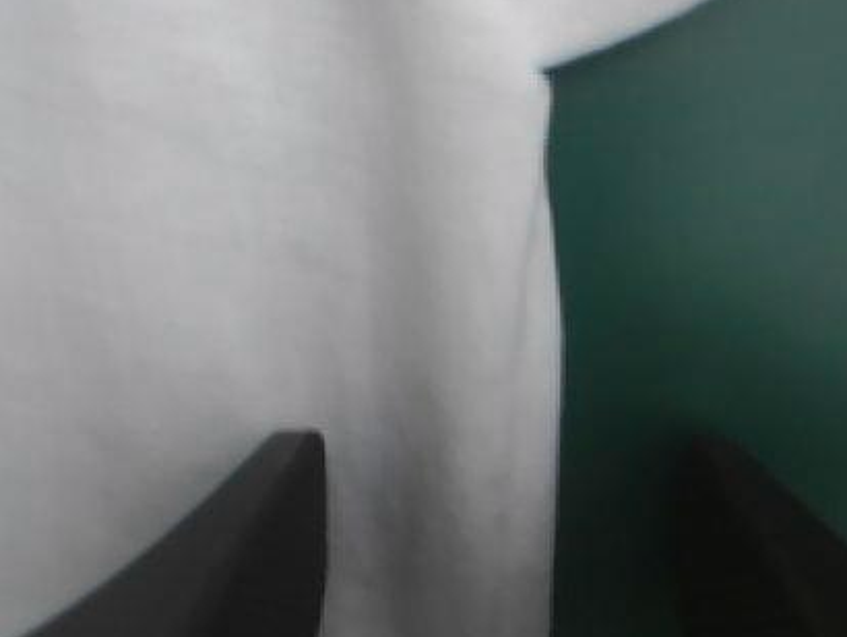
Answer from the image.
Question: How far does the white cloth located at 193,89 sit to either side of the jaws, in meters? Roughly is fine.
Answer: Measured left/right from the fingertips, the white cloth located at 193,89 sits 0.04 m left.

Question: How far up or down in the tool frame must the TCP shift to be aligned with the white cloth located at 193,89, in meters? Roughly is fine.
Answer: The up/down offset of the white cloth located at 193,89 from the tool axis, in gripper coordinates, is 0.05 m up.

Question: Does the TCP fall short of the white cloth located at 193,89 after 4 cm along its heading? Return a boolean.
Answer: false

